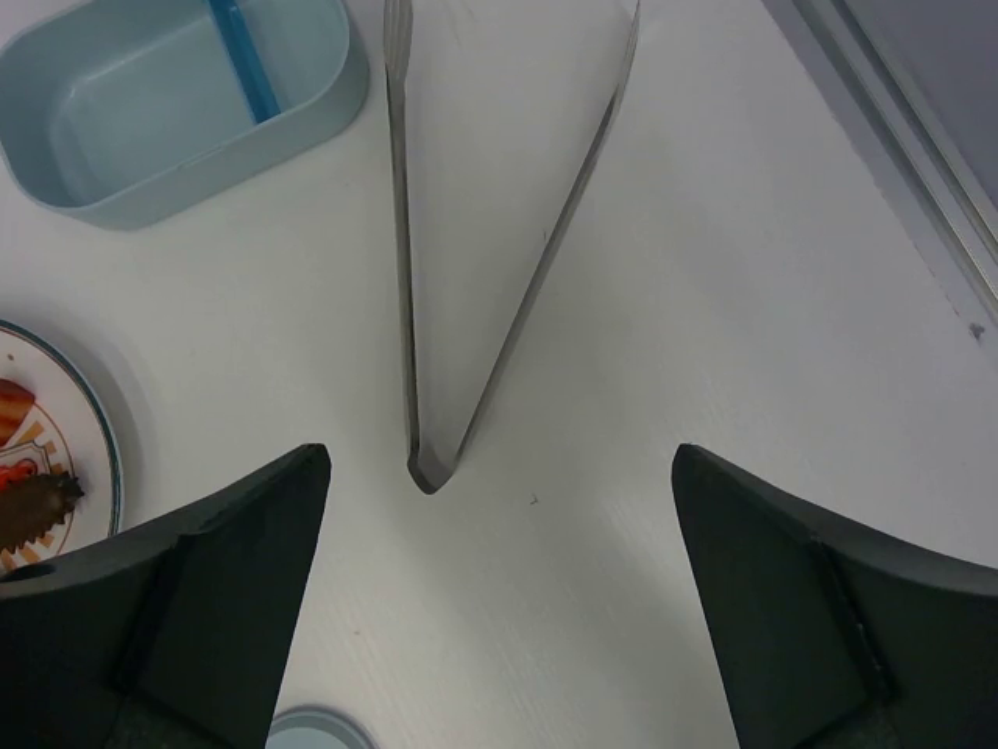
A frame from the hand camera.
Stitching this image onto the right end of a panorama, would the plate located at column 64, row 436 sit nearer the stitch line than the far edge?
Yes.
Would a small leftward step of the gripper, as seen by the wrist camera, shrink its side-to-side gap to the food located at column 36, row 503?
Yes.
